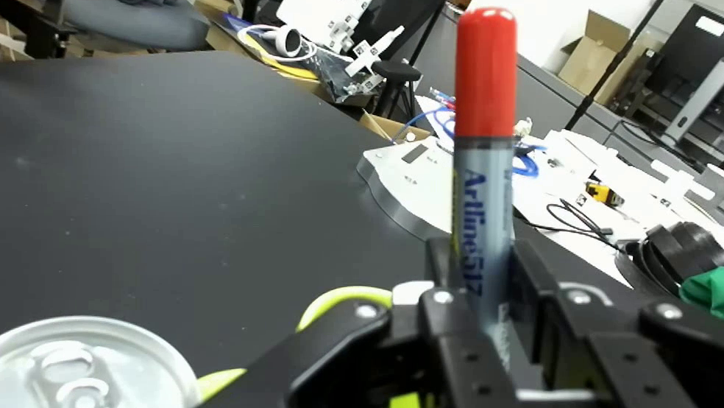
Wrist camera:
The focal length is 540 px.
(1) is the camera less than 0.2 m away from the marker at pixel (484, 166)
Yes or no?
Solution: yes
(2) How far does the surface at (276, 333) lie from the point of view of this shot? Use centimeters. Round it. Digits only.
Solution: 32
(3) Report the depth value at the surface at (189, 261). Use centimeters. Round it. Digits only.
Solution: 34
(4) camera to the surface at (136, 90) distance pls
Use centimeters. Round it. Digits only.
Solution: 51
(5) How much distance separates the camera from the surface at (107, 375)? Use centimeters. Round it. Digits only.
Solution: 13
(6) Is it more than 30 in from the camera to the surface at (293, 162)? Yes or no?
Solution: no
